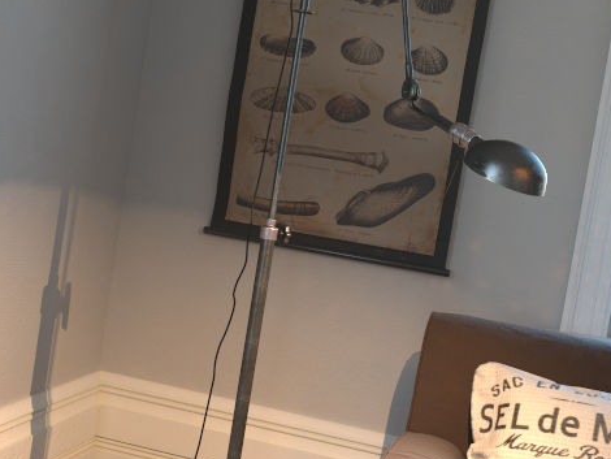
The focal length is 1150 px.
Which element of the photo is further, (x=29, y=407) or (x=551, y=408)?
(x=29, y=407)

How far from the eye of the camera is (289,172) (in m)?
3.63

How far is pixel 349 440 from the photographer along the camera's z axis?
3.62 meters

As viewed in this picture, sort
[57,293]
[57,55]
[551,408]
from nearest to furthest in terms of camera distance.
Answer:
[551,408] < [57,55] < [57,293]

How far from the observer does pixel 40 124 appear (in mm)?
3109

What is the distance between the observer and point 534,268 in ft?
11.5

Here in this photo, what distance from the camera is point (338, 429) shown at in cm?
364

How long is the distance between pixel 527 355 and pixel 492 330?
11 centimetres

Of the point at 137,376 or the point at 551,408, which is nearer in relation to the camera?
the point at 551,408

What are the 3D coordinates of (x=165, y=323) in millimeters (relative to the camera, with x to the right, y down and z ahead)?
(-460, 308, 3772)

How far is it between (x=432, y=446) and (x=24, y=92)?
1374 millimetres

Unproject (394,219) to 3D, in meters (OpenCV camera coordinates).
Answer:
(0.27, -0.03, 3.55)

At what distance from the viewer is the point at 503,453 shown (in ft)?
8.87

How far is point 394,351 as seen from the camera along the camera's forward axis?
142 inches

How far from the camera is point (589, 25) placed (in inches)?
136

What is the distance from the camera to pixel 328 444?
364 cm

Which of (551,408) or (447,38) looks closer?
(551,408)

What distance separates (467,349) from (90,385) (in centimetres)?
136

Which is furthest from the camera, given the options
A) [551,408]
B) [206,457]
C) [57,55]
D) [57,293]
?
[206,457]

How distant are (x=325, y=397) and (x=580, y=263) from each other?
34.8 inches

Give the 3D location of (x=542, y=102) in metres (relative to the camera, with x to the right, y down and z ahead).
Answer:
(0.70, -0.38, 3.48)

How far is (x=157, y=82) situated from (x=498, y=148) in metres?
1.94

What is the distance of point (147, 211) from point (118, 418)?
689 mm
